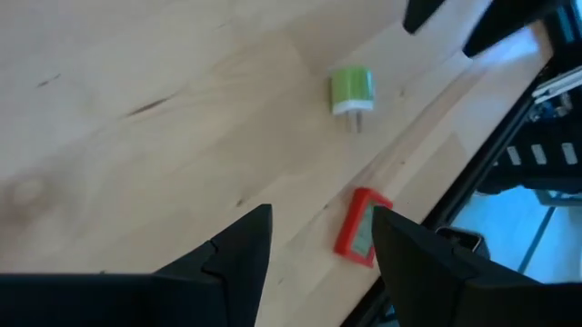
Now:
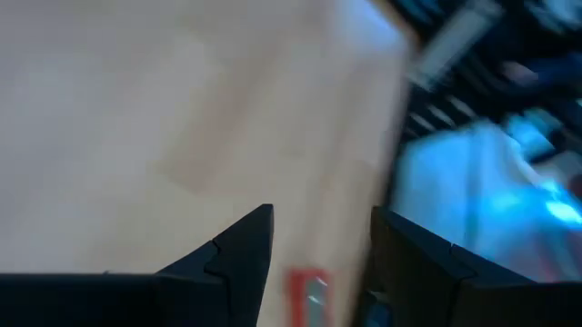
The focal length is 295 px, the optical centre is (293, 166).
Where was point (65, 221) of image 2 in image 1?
[193, 15]
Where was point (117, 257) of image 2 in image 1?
[219, 69]
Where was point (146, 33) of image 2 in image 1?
out of view
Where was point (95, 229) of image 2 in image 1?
[211, 35]
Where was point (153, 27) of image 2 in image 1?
out of view
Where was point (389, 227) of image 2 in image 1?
on the gripper
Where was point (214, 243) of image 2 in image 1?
on the gripper
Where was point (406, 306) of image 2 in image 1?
on the gripper
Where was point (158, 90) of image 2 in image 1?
out of view
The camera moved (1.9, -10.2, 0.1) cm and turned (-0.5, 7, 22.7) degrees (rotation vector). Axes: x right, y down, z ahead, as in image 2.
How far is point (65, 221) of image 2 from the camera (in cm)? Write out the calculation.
Same point in image 1: (193, 15)
Lens distortion: small
Without the rotation = (193, 15) rotated by (0.5, -7, -22.7) degrees = (95, 63)
Disparity in y = 63 - 221 = -158 px
Pixels from centre = 63 - 166 = -103 px
Depth = (focal length · move down - pixels from centre · move ahead) / disparity = (295 · (-10.2) - (-103) · 0.1) / (-158) = (-3009 - (-10.3)) / (-158) = -2998.7 / (-158) = 19.0 cm
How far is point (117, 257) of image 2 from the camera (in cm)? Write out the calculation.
Same point in image 1: (219, 69)
Lens distortion: small
Without the rotation = (219, 69) rotated by (0.5, -7, -22.7) degrees = (145, 107)
Disparity in y = 107 - 257 = -150 px
Pixels from centre = 107 - 166 = -59 px
Depth = (focal length · move down - pixels from centre · move ahead) / disparity = (295 · (-10.2) - (-59) · 0.1) / (-150) = (-3009 - (-5.9)) / (-150) = -3003.1 / (-150) = 20.0 cm
